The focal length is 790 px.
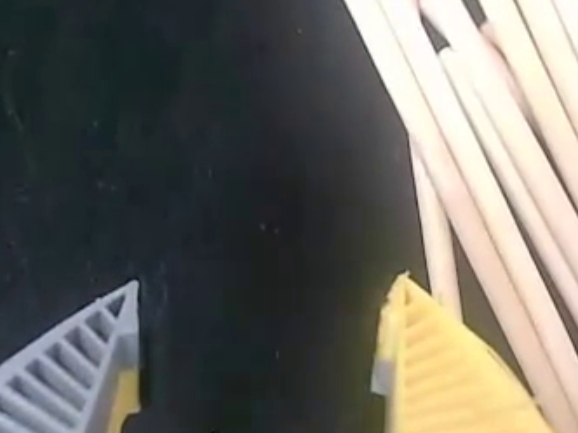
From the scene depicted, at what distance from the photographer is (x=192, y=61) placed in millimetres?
167

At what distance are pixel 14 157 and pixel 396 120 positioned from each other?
8.3 centimetres

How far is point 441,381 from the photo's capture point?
0.374ft

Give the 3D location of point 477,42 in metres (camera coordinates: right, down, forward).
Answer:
(0.040, -0.037, 0.171)

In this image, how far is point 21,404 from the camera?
0.331ft

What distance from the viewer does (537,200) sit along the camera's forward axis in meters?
0.173

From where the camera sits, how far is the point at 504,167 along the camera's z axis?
6.79 inches

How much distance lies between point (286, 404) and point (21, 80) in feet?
0.296

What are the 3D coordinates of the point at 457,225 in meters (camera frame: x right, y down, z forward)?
(0.036, 0.002, 0.172)

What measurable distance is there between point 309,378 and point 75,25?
0.091 m

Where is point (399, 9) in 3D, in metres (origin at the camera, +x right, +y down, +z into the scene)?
(0.023, -0.044, 0.169)

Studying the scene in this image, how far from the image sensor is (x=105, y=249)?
0.170 m

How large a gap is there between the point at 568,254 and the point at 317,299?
2.13 inches

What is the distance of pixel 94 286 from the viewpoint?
0.559 ft

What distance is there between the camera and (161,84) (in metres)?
0.168

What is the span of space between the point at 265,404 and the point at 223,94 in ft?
0.219

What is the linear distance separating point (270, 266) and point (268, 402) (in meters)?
0.029

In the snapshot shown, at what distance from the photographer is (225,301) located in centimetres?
16.9
